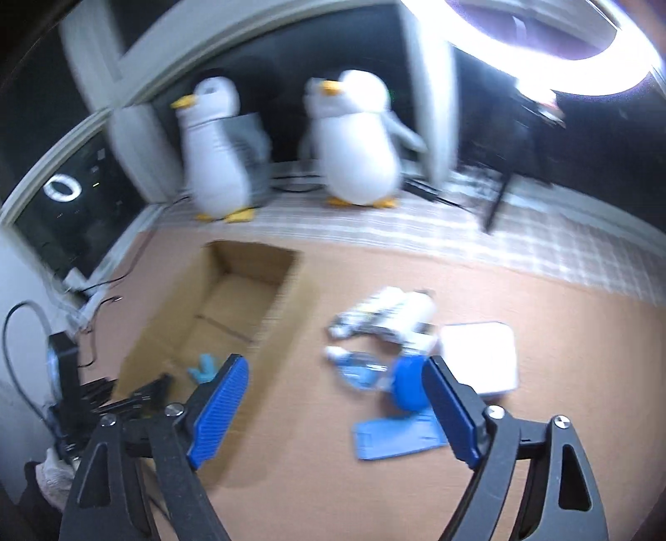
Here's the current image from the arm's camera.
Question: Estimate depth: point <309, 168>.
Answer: I'd say 0.465 m.

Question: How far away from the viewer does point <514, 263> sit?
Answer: I'd estimate 0.266 m.

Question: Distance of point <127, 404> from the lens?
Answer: Roughly 0.189 m.

